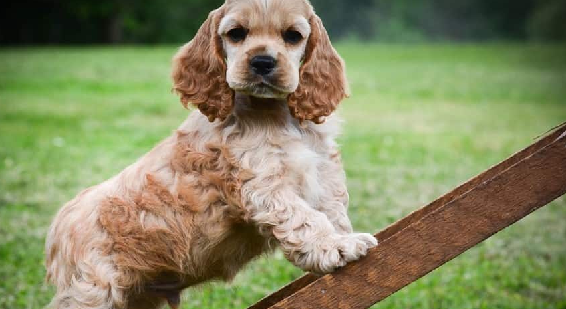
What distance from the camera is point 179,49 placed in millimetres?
3663

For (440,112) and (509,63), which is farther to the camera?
(509,63)

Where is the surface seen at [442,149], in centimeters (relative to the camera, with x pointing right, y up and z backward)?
(243, 8, -1117)

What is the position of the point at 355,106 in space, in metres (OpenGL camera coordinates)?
(1.61, 1.06, -16.21)

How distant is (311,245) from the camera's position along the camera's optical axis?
3.02 m

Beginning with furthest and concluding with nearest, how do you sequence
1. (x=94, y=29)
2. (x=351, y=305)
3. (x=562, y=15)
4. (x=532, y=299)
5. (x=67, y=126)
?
(x=94, y=29), (x=562, y=15), (x=67, y=126), (x=532, y=299), (x=351, y=305)

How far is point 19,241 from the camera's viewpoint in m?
6.42

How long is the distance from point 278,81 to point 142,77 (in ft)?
58.0

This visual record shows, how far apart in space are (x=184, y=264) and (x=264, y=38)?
1.10 meters

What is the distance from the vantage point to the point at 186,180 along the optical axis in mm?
3308

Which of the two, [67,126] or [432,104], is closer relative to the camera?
[67,126]

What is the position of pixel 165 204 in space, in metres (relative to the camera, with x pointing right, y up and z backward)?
(-0.54, -0.23, -3.32)

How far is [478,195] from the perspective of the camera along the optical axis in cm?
290

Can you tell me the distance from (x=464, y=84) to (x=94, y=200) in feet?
57.4

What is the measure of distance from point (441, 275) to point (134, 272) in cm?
316

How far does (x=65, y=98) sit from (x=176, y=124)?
4891mm

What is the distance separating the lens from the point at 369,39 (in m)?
35.9

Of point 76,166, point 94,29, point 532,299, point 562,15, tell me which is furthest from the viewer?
point 94,29

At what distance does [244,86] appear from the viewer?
3.19 metres

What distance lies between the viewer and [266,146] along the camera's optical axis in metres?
3.27

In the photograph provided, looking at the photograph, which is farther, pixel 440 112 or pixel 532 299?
pixel 440 112

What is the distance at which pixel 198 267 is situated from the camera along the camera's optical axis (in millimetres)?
3415

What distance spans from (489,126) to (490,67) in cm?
1108
